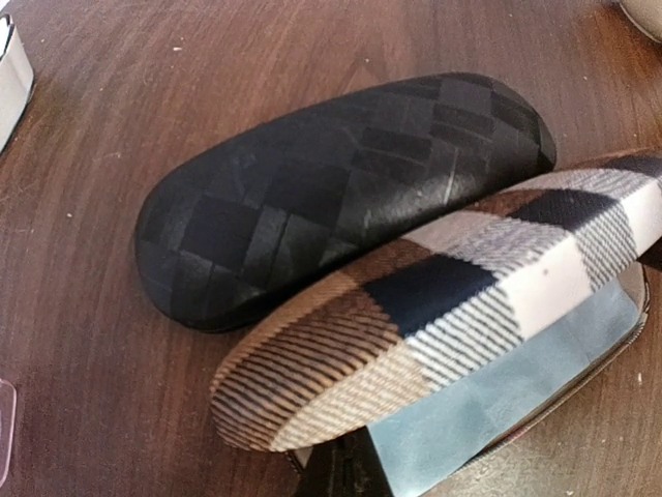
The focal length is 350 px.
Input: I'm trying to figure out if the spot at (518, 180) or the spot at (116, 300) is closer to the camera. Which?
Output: the spot at (518, 180)
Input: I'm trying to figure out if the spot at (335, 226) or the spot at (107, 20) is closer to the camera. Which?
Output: the spot at (335, 226)
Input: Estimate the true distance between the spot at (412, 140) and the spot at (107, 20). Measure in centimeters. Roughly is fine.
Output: 24 cm
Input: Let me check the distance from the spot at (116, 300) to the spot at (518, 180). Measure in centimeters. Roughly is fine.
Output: 16 cm
